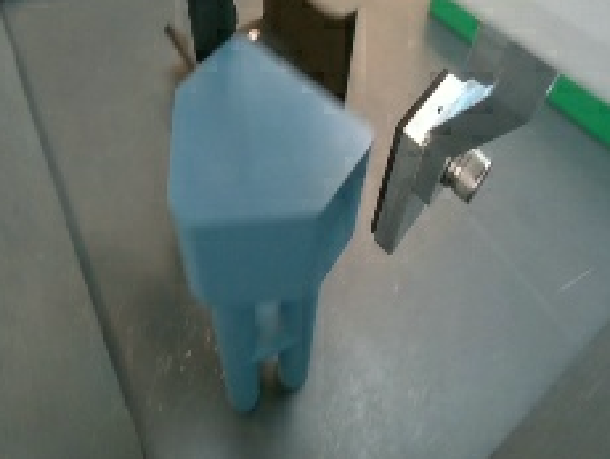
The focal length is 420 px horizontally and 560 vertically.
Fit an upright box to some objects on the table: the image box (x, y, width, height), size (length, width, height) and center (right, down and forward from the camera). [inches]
blue plastic block: [170, 37, 201, 374], [2.5, 2.4, 5.9], [-0.9, 0.7, 7.6] in

